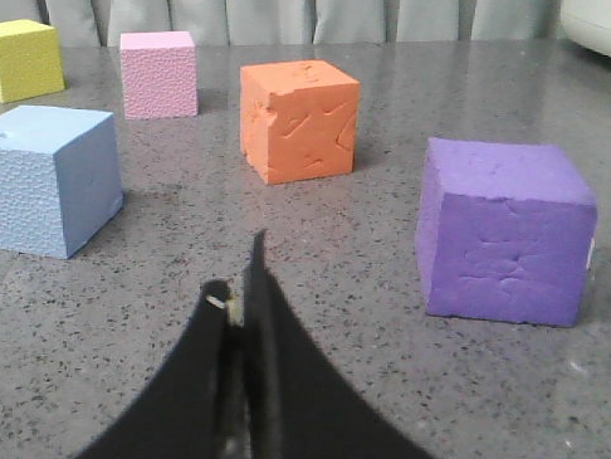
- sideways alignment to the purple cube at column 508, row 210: 10 centimeters to the right
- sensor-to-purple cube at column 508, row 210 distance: 24 centimeters
